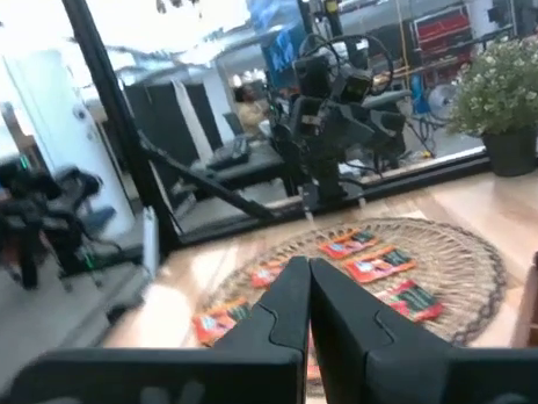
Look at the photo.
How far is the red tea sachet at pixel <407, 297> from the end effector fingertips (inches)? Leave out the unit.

12.9

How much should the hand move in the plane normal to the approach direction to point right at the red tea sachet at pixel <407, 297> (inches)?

5.2 to the right, then 7.0 down

